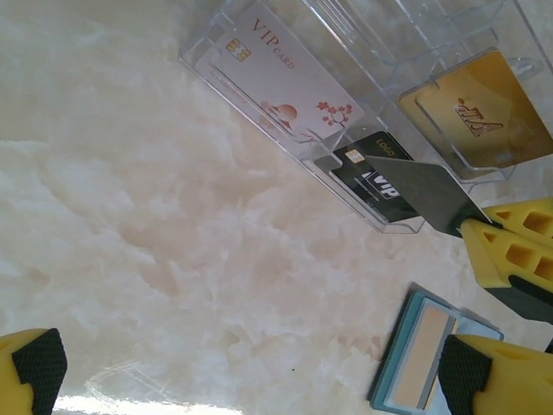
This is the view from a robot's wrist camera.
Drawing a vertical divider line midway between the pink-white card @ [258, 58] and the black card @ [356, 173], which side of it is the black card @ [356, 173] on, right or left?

right

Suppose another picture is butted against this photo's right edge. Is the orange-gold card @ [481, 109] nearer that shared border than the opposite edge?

yes

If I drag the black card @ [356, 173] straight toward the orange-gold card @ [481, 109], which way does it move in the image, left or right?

right

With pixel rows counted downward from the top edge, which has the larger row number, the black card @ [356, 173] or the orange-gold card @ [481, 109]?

the black card

